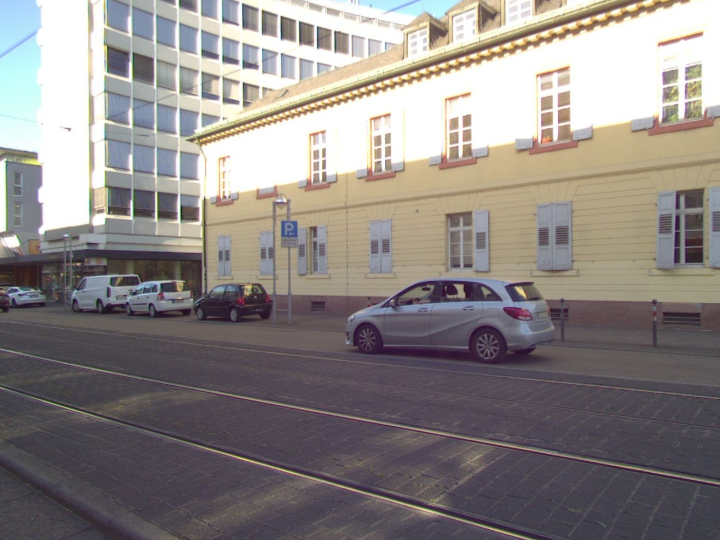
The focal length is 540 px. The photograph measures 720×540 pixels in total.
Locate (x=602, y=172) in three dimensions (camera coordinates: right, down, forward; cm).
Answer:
(702, -275, 1523)

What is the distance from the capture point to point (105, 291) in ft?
91.1

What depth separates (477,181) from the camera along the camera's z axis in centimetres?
1803

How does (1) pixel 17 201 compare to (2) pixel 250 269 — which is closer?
(2) pixel 250 269

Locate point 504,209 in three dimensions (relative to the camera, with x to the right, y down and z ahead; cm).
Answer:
(473, -192, 1739)

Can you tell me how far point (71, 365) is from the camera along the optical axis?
9.95 metres

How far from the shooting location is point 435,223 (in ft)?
63.1

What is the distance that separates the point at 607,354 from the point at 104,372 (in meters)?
9.26

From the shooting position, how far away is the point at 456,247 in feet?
63.6

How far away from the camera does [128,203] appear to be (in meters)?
39.5

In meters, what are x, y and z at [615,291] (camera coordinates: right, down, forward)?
(7.33, 0.61, 15.05)

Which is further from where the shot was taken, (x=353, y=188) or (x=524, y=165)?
(x=353, y=188)

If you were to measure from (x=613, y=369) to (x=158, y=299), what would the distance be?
2018 cm

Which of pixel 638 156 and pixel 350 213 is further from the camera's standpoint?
pixel 350 213

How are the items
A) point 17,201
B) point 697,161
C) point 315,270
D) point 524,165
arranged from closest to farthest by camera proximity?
point 697,161
point 524,165
point 315,270
point 17,201

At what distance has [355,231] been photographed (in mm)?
21822

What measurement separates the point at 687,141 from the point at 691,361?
7097 millimetres

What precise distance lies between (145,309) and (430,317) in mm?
18454

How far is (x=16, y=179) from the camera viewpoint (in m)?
52.6

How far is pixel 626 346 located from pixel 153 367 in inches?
375

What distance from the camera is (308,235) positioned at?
23757 millimetres

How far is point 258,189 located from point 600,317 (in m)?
16.8

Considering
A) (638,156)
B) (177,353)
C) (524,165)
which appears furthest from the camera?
(524,165)
